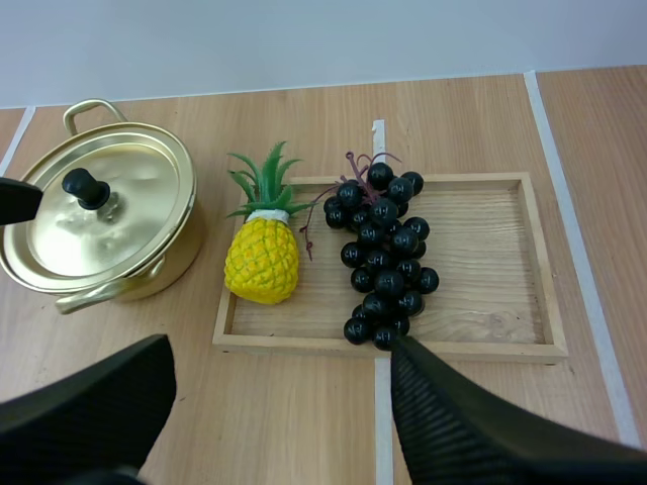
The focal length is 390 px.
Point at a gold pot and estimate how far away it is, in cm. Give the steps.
Position in the image: (115, 232)
Edge pixels: (59, 294), (165, 131)
Apparent span = √((165 - 59)² + (294 - 131)²) = 194 px
Actual span ≈ 16.3 cm
Distance from the camera = focal length · actual span / apparent span = 390 · 16.3 / 194 = 32.8 cm
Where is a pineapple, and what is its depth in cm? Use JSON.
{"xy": [261, 265], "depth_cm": 28.7}
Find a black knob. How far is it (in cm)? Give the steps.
Position in the image: (93, 192)
Edge pixels: (77, 200), (93, 177)
Apparent span = √((93 - 77)² + (200 - 177)²) = 28 px
Actual span ≈ 2.3 cm
Distance from the camera = focal length · actual span / apparent span = 390 · 2.3 / 28 = 32.0 cm
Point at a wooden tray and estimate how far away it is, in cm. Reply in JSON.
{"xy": [492, 310], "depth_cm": 30.7}
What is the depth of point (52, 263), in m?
0.31
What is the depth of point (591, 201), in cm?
34.6
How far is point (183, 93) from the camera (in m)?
0.48
